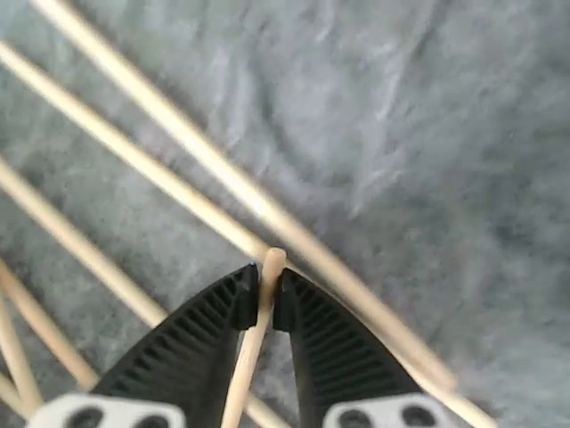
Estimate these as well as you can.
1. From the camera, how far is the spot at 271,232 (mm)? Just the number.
128
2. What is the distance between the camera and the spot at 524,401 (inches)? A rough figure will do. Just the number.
5
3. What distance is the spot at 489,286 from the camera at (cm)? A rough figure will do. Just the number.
12
